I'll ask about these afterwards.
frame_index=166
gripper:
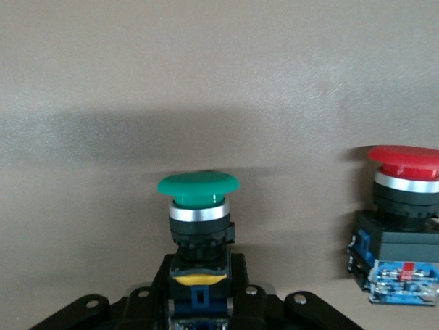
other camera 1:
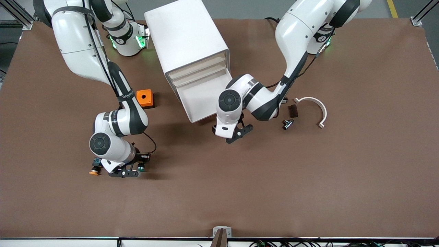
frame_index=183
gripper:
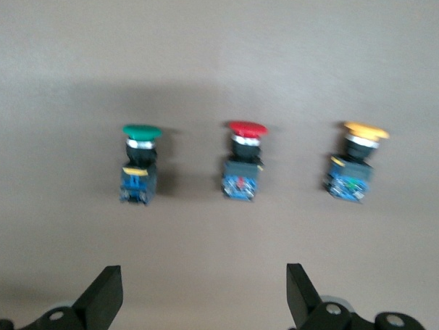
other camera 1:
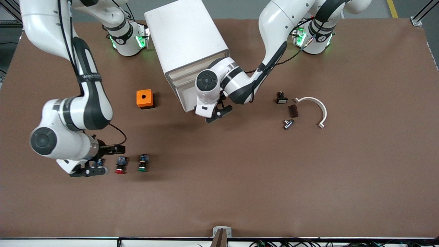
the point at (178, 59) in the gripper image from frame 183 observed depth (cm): 28.3
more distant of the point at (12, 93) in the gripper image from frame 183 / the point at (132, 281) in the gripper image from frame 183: point at (132, 281) in the gripper image from frame 183
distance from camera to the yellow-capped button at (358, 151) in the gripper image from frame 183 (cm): 28.1
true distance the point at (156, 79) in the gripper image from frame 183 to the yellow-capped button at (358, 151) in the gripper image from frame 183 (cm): 21.9
